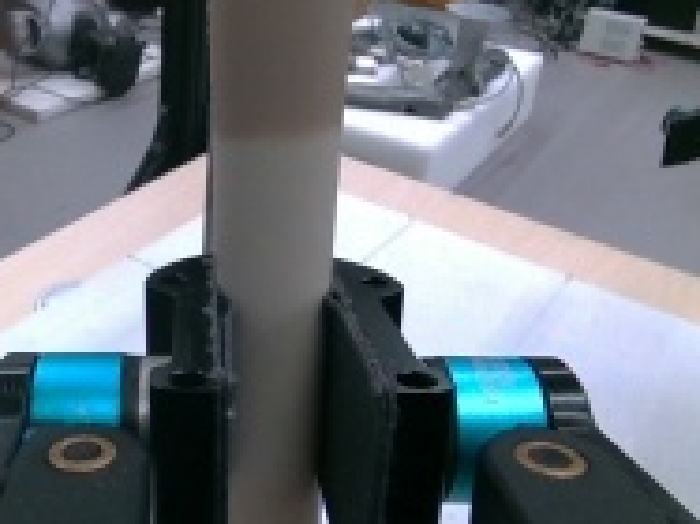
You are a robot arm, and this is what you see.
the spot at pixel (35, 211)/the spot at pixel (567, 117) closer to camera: the spot at pixel (35, 211)
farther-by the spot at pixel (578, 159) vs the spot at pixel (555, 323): 203cm
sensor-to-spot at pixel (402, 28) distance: 268cm
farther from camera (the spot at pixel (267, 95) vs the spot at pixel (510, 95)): the spot at pixel (510, 95)
